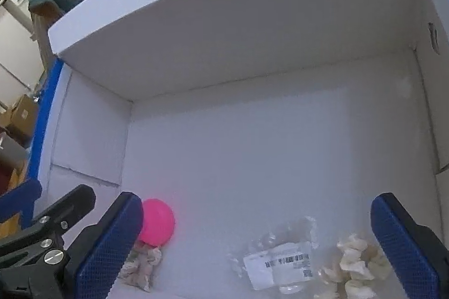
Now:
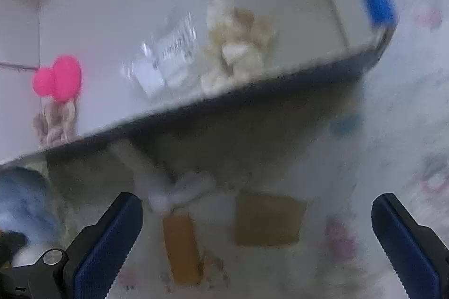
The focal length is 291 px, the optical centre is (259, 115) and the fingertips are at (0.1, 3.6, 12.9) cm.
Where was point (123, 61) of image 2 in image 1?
[227, 241]
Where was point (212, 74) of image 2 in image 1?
[326, 296]
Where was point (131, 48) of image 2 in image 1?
[238, 229]
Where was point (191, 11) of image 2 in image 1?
[315, 221]
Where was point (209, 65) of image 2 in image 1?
[325, 287]
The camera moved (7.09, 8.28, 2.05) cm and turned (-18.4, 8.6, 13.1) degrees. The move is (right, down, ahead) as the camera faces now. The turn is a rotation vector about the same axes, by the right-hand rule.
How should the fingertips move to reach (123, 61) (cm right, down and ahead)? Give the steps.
Same point in image 1: (227, 241)
Lens distortion: too large to triangulate
Depth by eye ≈ 22.7 cm
Right of the camera ≈ -11.7 cm
Down from the camera ≈ -4.7 cm
From the fingertips = (right, down, depth) − fingertips = (-11.7, -4.7, 22.7) − (0.1, 3.6, 12.9) = (-11.8, -8.3, 9.8) cm
Would the fingertips close on that exact spot? no
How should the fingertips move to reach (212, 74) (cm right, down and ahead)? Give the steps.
Same point in image 1: (326, 296)
Lens distortion: too large to triangulate
Depth by eye ≈ 18.7 cm
Right of the camera = (x − centre x) × depth ÷ focal length = (212 − 259) × 18.7 ÷ 291 = -3.0 cm
Down from the camera = (y − centre y) × depth ÷ focal length = (74 − 115) × 18.7 ÷ 291 = -2.6 cm
From the fingertips = (right, down, depth) − fingertips = (-3.0, -2.6, 18.7) − (0.1, 3.6, 12.9) = (-3.1, -6.2, 5.8) cm
Would the fingertips close on that exact spot? no
